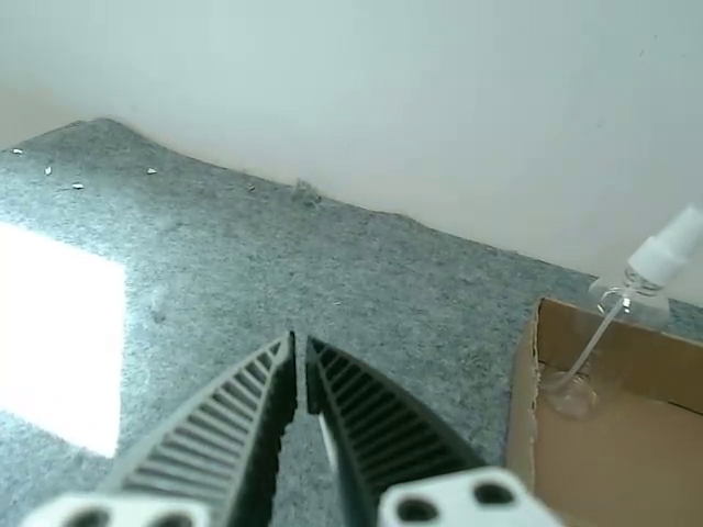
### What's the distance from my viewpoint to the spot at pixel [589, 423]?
Close to 32.2 cm.

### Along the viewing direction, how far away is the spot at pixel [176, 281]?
The depth is 35.4 cm.

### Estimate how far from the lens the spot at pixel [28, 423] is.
Looks like 26.0 cm.

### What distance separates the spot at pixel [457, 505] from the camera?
7.1 cm or so.

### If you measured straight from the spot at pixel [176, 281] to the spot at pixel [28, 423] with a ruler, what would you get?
Roughly 12.6 cm.

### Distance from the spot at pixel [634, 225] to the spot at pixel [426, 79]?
22.5 cm

